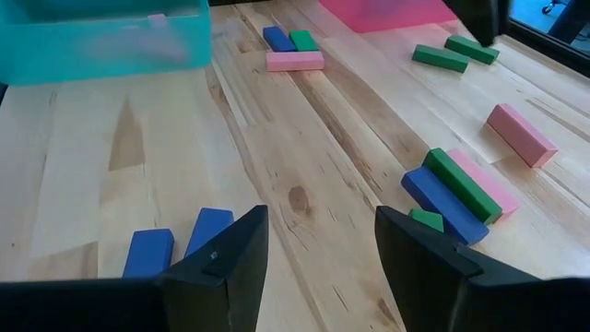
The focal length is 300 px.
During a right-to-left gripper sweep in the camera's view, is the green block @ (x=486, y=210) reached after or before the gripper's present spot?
before
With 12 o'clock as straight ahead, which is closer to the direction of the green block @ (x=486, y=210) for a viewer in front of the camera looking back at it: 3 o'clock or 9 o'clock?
9 o'clock
